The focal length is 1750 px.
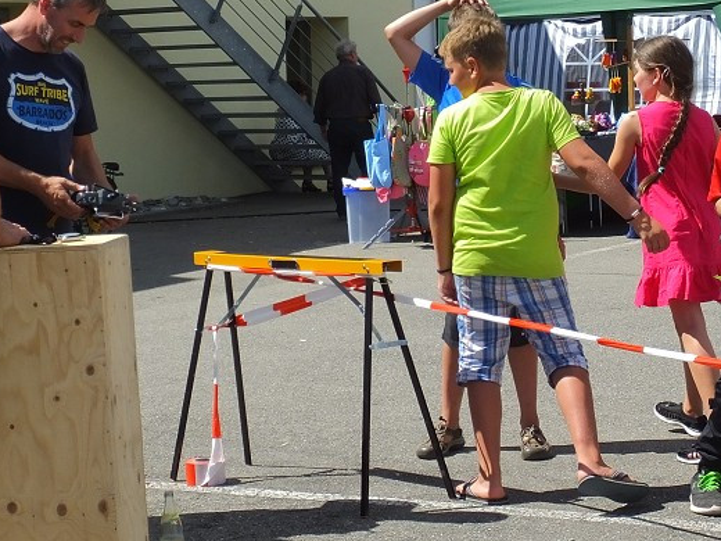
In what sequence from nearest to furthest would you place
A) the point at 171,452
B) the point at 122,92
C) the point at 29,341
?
the point at 29,341
the point at 171,452
the point at 122,92

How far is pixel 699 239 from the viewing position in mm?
7115

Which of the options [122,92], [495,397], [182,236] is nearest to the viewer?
[495,397]

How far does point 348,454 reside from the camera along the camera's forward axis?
7.62 metres

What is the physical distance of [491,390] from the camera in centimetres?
640

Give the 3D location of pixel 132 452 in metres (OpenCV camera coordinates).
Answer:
(-0.64, 0.51, 4.92)

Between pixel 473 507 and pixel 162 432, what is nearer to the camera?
pixel 473 507

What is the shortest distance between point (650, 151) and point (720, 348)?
3.03 metres

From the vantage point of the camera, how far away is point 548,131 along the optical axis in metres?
6.42

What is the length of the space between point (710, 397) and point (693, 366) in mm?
146

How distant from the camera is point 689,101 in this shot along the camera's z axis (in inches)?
287

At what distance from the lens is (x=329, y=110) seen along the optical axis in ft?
58.3

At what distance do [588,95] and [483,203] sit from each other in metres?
12.3

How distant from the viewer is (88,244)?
15.7 ft

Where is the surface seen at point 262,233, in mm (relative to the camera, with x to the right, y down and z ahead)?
(-940, -353, 16826)

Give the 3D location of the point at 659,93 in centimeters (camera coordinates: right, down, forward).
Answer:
(123, -73, 720)

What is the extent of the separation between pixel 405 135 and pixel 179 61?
6.22 meters

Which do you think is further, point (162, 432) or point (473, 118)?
point (162, 432)

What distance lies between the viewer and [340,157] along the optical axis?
1790cm

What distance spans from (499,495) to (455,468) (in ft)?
2.02

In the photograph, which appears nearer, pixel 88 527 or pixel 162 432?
pixel 88 527

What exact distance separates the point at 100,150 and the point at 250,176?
8.31 ft

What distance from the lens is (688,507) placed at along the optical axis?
6469 millimetres
